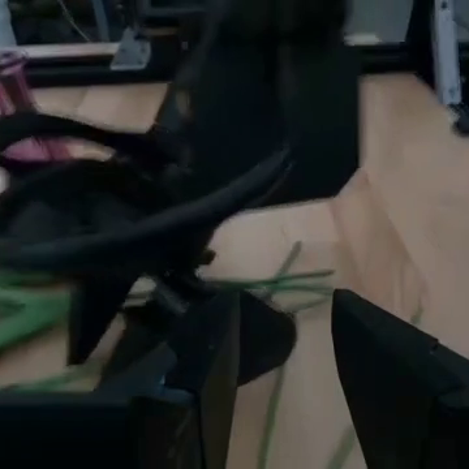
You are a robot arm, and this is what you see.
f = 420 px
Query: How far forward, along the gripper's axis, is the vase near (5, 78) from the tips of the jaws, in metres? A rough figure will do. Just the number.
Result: 0.20
